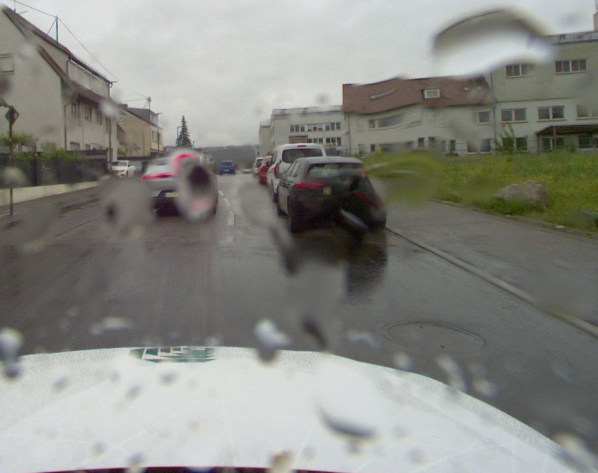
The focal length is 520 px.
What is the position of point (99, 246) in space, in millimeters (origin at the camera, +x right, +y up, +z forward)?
(-3379, -220, 8484)

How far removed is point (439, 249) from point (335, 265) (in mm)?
2002

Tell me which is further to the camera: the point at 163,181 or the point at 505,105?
the point at 505,105

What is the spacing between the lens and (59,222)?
1235 cm

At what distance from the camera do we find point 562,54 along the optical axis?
207ft

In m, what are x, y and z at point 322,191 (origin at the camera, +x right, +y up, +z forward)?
(0.34, 0.84, 10.03)

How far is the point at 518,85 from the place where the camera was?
63.8 m

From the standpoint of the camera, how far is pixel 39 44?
31706mm

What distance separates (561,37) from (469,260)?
2639 inches

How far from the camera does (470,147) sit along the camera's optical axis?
65285 mm

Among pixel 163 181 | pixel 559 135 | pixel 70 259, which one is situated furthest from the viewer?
pixel 559 135

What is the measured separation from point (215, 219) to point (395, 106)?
184 ft

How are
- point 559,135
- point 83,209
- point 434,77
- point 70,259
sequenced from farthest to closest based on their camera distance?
point 434,77 → point 559,135 → point 83,209 → point 70,259

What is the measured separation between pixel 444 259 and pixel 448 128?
60096 millimetres

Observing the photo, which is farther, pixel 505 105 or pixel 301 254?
pixel 505 105

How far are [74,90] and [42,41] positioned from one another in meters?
5.16

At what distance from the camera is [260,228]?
36.0 feet

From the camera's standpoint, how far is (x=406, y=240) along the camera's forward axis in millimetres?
9782

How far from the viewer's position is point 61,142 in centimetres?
3111

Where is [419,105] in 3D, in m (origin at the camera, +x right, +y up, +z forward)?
(13.22, 15.18, 64.78)

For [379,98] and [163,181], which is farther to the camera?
[379,98]

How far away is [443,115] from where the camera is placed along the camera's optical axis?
65.1m

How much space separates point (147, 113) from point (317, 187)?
6150 cm
